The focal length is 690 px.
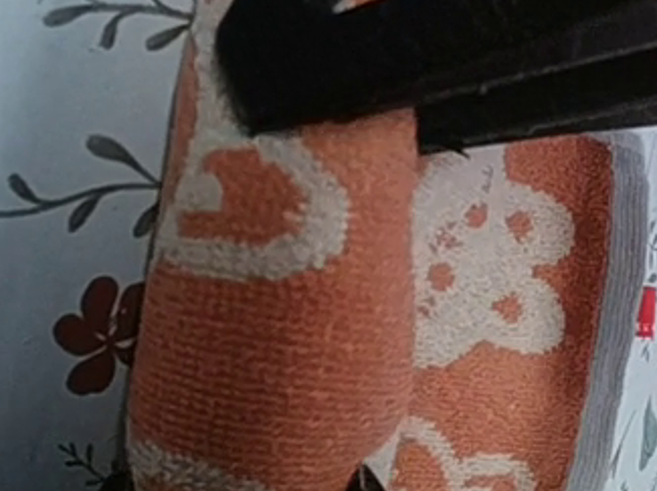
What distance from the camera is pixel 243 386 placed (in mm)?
76

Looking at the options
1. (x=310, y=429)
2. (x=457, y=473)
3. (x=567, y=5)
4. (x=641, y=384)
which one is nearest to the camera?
(x=567, y=5)

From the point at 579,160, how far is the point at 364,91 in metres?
0.091

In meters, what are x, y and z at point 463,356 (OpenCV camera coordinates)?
(0.027, 0.022, 0.134)

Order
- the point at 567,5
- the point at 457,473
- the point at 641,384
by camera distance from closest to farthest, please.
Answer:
1. the point at 567,5
2. the point at 457,473
3. the point at 641,384

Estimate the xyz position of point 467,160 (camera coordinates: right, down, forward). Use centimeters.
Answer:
(2.7, -1.6, 13.2)

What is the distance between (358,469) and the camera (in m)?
0.084

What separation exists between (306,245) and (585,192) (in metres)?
0.094

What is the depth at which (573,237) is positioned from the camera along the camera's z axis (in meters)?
0.147

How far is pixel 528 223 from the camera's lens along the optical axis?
0.467 feet

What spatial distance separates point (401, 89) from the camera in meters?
0.070

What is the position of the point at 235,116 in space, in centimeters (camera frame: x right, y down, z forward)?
(-1.1, -1.5, 7.9)

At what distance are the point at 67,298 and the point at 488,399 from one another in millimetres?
84

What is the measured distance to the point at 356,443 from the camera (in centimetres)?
8.2

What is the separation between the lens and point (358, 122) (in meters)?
0.078

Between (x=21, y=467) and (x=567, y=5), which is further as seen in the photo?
(x=21, y=467)

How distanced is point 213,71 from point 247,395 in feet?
0.128

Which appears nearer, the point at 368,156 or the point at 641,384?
the point at 368,156

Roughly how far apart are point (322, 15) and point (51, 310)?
57 mm

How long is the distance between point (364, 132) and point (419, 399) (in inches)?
2.58

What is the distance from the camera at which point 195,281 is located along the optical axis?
0.078m

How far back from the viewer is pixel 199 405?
77 millimetres

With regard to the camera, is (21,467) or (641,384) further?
(641,384)
